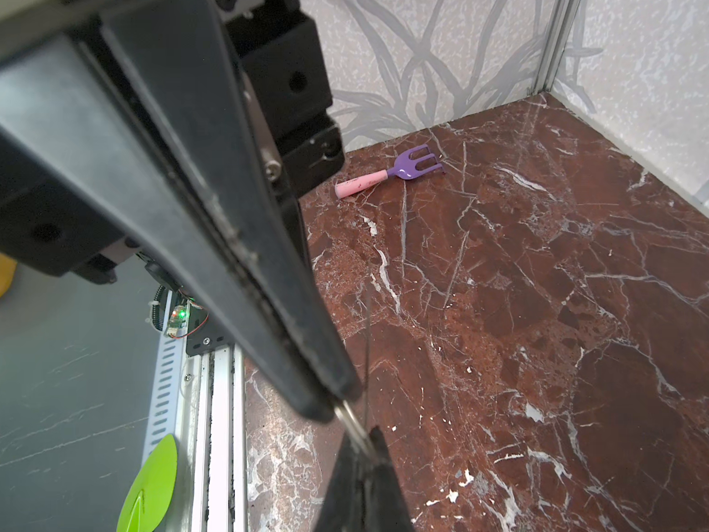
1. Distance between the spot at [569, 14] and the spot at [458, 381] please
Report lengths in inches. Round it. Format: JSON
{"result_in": 28}
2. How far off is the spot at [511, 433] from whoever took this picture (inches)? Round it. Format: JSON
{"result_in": 13}
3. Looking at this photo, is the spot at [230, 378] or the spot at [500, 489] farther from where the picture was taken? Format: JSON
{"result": "spot at [230, 378]"}
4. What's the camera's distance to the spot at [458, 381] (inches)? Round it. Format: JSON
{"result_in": 15}
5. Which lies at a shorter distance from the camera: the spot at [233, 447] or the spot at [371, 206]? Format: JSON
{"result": "spot at [233, 447]"}
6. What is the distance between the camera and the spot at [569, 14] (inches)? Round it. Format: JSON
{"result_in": 24}
